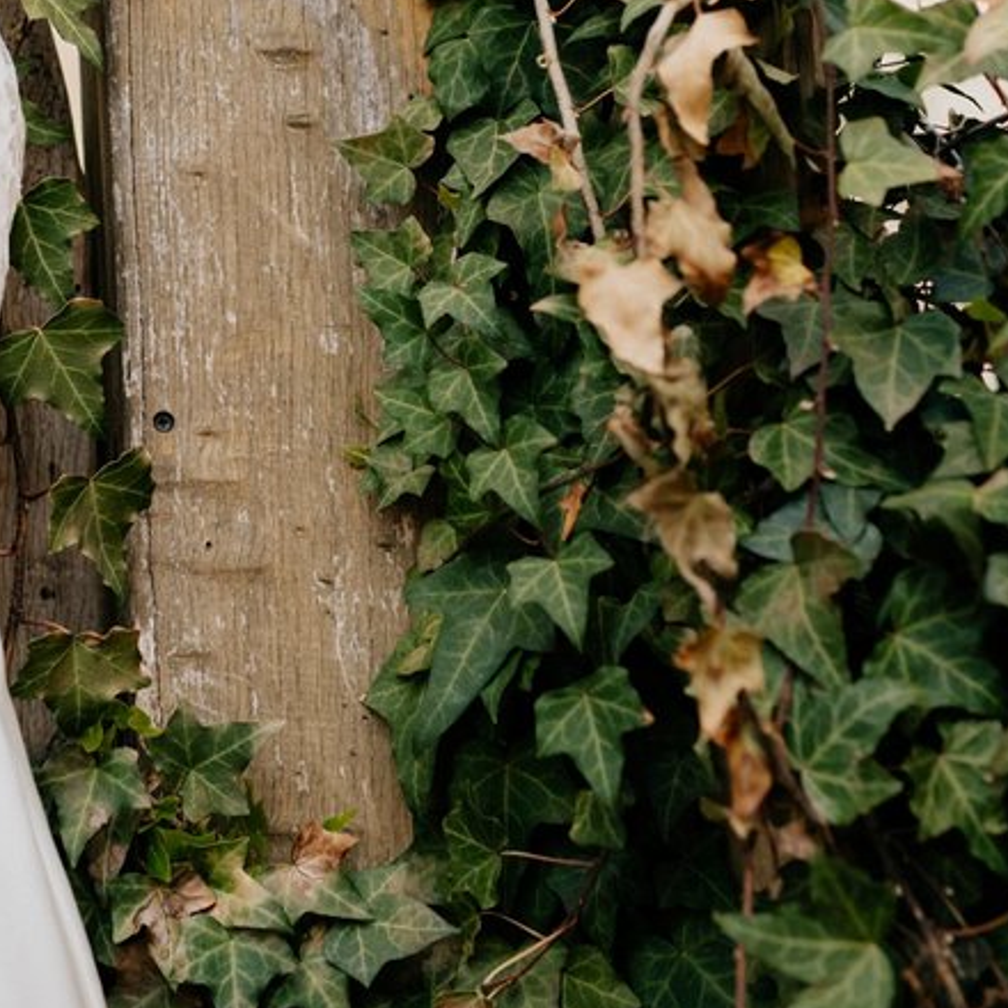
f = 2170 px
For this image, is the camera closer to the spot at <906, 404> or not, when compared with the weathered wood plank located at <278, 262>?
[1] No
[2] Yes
[2]
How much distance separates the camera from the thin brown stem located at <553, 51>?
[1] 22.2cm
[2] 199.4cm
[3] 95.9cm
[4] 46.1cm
[3]
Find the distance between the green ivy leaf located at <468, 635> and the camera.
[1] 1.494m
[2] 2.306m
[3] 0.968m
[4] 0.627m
[3]
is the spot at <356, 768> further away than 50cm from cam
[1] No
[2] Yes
[2]
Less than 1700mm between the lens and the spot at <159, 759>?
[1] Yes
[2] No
[1]
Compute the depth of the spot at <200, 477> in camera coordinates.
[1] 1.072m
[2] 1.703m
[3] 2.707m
[1]
